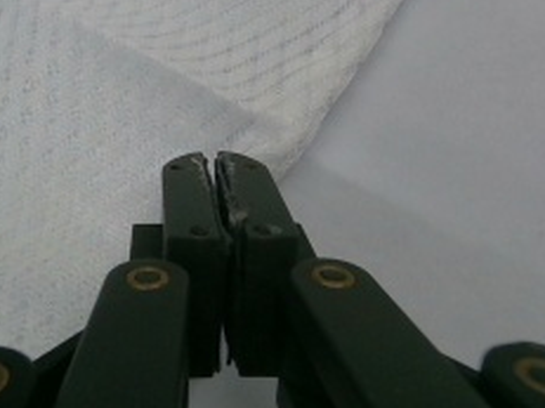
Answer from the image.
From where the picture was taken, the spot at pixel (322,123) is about 0.122 metres away.
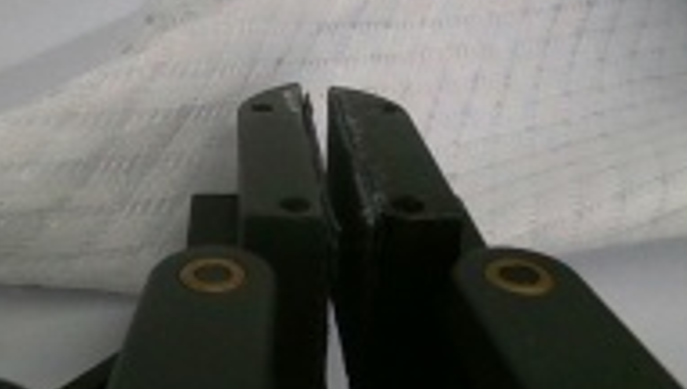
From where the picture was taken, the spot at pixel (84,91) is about 0.097 metres away.
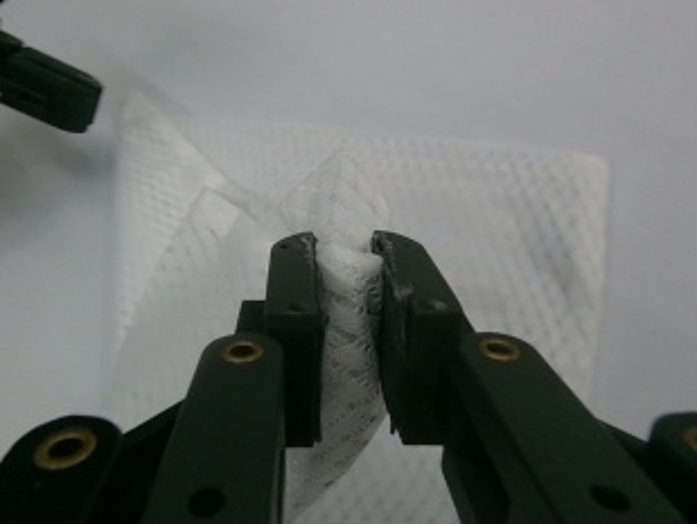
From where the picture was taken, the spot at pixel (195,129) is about 0.279 metres away.
